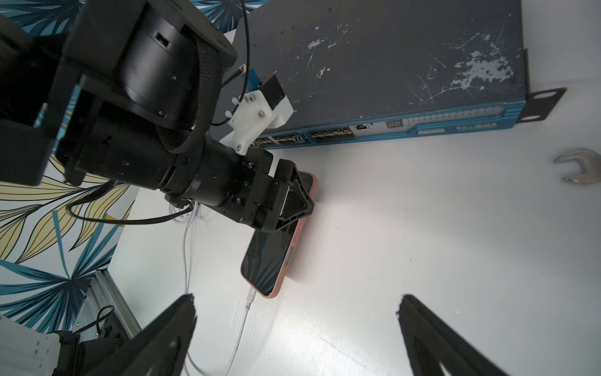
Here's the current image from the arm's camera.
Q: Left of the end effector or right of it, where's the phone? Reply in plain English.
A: Measured against the claw, the phone lies left.
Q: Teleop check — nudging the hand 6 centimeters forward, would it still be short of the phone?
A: yes
